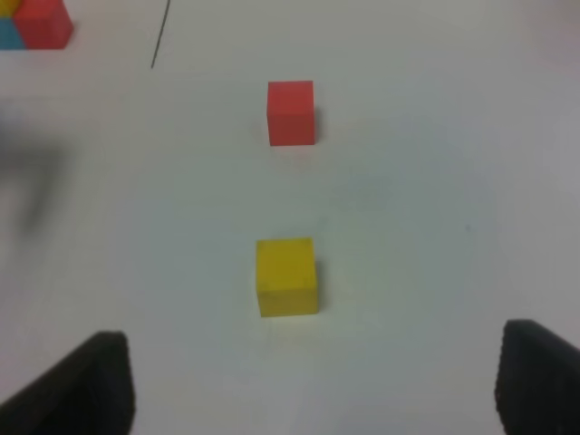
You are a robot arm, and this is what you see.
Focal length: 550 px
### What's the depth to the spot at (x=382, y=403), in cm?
Close to 35cm.

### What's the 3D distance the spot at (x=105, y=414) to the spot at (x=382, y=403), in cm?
Looks like 29cm.

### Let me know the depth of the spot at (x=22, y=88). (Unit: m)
Looks like 0.56m.

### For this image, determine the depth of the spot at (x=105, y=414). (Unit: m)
Maybe 0.10m.

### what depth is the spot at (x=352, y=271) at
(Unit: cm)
Depth: 42cm.

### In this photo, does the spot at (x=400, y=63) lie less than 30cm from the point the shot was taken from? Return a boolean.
False

